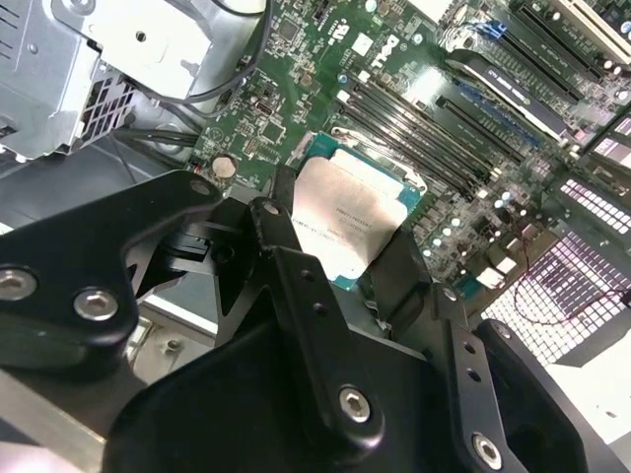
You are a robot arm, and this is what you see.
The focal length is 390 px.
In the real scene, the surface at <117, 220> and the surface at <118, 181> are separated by 0.266 m, point to point.
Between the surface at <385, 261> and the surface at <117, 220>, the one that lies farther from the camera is the surface at <385, 261>.
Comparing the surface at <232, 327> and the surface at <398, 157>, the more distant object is the surface at <398, 157>.
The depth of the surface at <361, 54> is 0.304 m.
